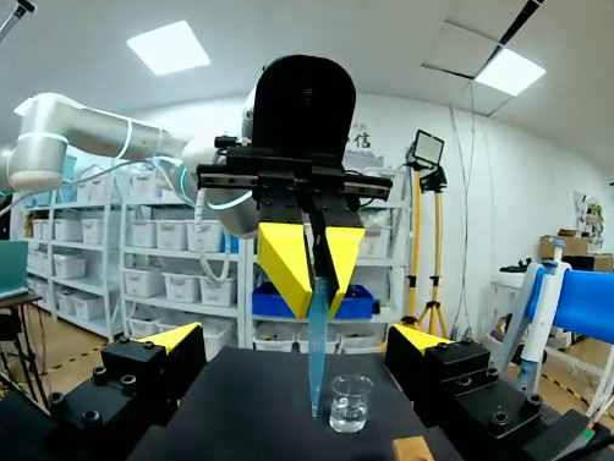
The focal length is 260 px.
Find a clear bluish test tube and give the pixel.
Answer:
[317, 347]

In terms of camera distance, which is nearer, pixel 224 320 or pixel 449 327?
pixel 224 320

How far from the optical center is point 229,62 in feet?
6.296

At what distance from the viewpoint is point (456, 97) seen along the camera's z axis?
2163 millimetres

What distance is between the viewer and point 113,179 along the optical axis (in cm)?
187.9

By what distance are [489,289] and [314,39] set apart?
2.919m

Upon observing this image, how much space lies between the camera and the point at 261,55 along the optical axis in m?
1.846

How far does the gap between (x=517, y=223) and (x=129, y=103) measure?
4798 mm

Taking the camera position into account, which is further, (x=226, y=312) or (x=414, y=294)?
(x=226, y=312)

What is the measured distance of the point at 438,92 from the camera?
215.3 centimetres

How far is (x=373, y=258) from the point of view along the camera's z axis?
69.86 inches

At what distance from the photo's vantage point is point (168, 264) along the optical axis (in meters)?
2.288

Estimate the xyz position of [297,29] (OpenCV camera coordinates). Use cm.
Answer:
(-5.3, -153.6, 153.6)

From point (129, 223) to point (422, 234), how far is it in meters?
2.857

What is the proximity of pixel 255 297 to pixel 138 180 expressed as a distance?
1.429 meters

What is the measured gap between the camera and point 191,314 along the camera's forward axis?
2.063 meters

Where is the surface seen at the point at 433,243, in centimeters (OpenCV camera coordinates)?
(119.5, 12.0, 223.1)

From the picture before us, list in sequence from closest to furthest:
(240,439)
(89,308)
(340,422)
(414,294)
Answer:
(240,439) < (340,422) < (414,294) < (89,308)
